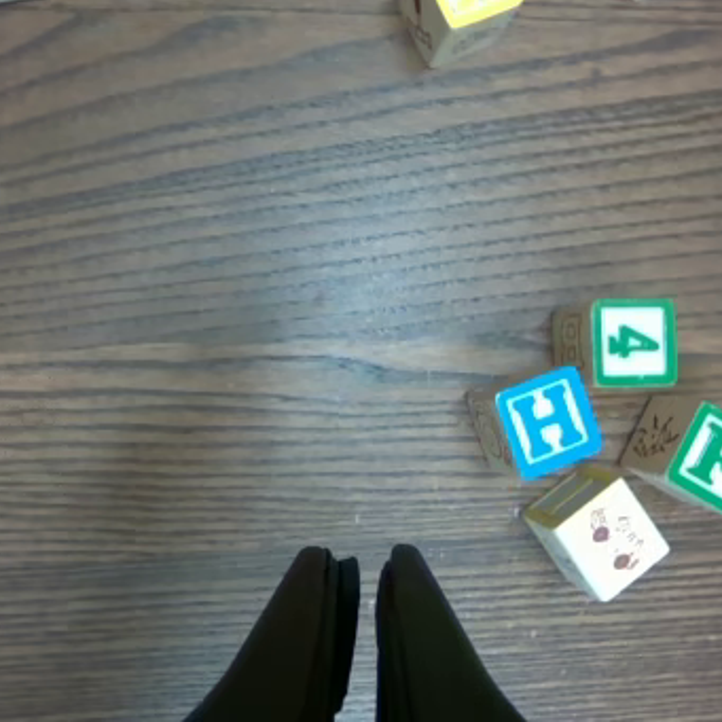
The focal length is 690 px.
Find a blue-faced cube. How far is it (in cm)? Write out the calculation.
Position in the image: (534, 418)
Edge pixels: (480, 442), (589, 406)
Apparent size = √((589 − 480)² + (442 − 406)²) = 115 px
True size ≈ 3.8 cm
Distance from the camera = focal length × true size / apparent size = 690 × 3.8 / 115 = 22.8 cm
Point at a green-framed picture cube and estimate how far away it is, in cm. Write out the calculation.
Position in the image: (615, 339)
Edge pixels: (553, 344), (676, 344)
Apparent size = 676 − 553 = 123 px
True size ≈ 4.0 cm
Distance from the camera = focal length × true size / apparent size = 690 × 4.0 / 123 = 22.4 cm
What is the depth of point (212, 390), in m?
0.241
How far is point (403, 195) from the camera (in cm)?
25.2
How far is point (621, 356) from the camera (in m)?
0.227
